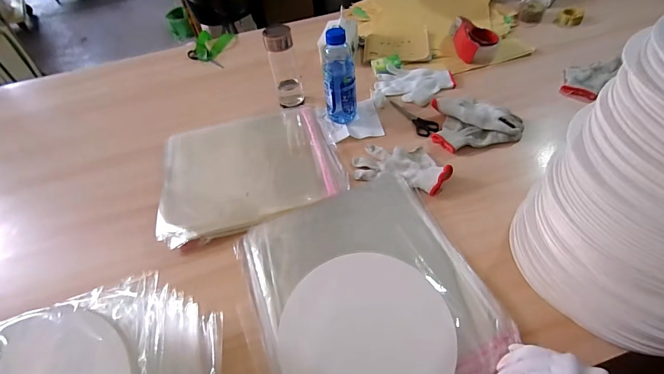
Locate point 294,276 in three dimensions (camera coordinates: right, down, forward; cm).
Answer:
(-6.1, 14.5, 54.2)

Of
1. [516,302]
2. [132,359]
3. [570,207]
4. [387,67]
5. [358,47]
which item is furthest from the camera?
[358,47]

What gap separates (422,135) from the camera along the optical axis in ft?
2.411

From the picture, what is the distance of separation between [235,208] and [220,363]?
271 millimetres

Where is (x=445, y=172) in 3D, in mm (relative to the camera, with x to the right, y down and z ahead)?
(211, -27, 624)

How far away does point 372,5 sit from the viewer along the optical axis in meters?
1.163

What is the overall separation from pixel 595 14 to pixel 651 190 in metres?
0.983

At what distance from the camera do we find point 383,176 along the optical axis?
2.145ft

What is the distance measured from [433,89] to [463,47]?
185mm

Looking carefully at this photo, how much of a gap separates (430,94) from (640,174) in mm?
516

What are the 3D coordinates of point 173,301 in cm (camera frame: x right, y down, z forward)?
(-20.5, 14.8, 43.2)

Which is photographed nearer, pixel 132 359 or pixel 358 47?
pixel 132 359

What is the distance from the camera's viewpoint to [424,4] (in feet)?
3.668

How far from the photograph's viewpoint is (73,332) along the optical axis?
353 millimetres

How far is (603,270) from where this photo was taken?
14.91 inches

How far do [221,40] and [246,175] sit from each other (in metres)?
0.660

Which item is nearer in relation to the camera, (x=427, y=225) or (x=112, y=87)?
(x=427, y=225)

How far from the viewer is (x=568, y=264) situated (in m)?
0.420

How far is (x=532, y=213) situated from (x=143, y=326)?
51.0 cm

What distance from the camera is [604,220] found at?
360mm

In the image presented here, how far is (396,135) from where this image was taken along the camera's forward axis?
744 millimetres

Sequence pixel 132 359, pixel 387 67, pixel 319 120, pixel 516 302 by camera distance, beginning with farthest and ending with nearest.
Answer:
pixel 387 67 > pixel 319 120 > pixel 516 302 > pixel 132 359

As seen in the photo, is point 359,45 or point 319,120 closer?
point 319,120
